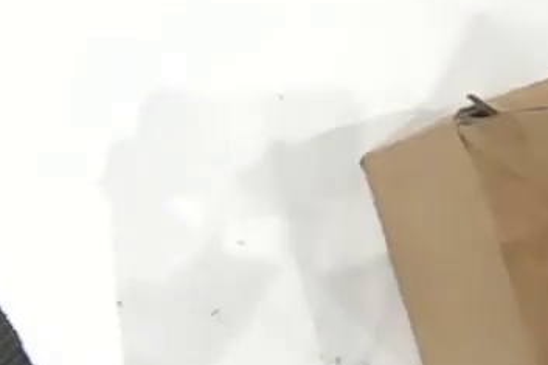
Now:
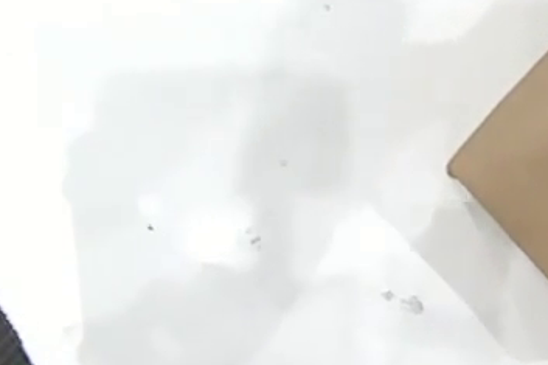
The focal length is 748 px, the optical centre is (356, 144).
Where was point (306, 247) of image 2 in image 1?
[262, 315]
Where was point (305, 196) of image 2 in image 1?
[260, 269]
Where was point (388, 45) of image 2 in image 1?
[337, 130]
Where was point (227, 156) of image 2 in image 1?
[190, 234]
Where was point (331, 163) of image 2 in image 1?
[284, 239]
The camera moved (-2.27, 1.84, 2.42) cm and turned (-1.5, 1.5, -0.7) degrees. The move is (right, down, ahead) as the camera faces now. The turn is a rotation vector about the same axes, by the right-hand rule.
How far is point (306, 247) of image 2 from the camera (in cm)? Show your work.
In image 1: (262, 315)
Lens distortion: small
Corrected for the turn = (262, 315) rotated by (1.5, -1.5, 0.7) degrees = (241, 294)
Disparity in x = 241 - 306 = -65 px
Pixels from centre = 241 - 356 = -115 px
Depth = (focal length * move right - pixels from centre * move ahead) / disparity = (748 * (-2.27) - (-115) * 2.42) / (-65) = (-1697.96 - (-278.3)) / (-65) = -1419.66 / (-65) = 21.8 cm
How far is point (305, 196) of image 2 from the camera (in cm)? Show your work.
In image 1: (260, 269)
Lens distortion: small
Corrected for the turn = (260, 269) rotated by (1.5, -1.5, 0.7) degrees = (239, 248)
Disparity in x = 239 - 305 = -66 px
Pixels from centre = 239 - 356 = -117 px
Depth = (focal length * move right - pixels from centre * move ahead) / disparity = (748 * (-2.27) - (-117) * 2.42) / (-66) = (-1697.96 - (-283.14)) / (-66) = -1414.82 / (-66) = 21.4 cm
